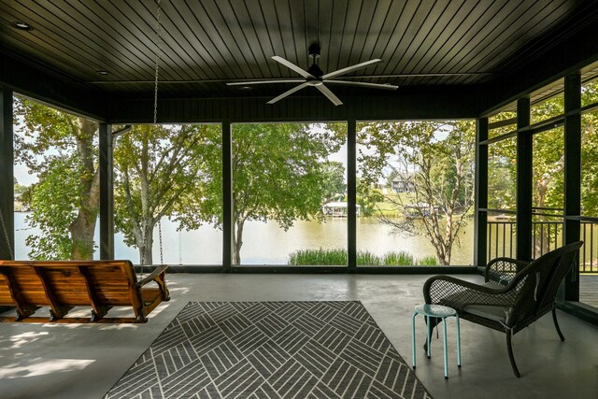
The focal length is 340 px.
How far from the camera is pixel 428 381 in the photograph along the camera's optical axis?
2582 mm

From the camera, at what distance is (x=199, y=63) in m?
4.77

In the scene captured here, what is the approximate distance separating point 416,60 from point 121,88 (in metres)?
4.81

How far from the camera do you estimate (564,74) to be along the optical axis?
4.05m

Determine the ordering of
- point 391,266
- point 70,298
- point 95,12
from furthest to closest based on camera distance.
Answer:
1. point 391,266
2. point 95,12
3. point 70,298

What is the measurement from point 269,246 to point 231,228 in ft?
2.66

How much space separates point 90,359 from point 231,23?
3.50 meters

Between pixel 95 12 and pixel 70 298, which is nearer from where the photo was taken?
pixel 70 298

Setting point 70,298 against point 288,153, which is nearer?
point 70,298

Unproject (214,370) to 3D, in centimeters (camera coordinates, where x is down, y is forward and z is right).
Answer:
(138, 279, -68)

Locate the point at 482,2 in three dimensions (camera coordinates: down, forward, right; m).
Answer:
(-1.89, 3.30, 1.76)

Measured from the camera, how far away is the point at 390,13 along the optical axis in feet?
11.4

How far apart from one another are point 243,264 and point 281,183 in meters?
1.74

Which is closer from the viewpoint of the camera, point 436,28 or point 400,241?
point 436,28

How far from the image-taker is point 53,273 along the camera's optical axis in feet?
8.78

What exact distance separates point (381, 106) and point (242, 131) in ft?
8.79

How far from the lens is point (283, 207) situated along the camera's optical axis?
671cm

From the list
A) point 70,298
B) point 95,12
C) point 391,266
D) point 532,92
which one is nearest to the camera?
point 70,298

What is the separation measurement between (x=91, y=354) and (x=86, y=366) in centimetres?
27

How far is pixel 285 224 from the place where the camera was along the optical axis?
667cm

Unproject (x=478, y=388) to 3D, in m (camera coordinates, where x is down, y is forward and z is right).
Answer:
(1.36, 2.48, 1.29)

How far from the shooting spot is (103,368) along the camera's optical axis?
2828 millimetres

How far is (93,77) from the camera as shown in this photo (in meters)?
5.31
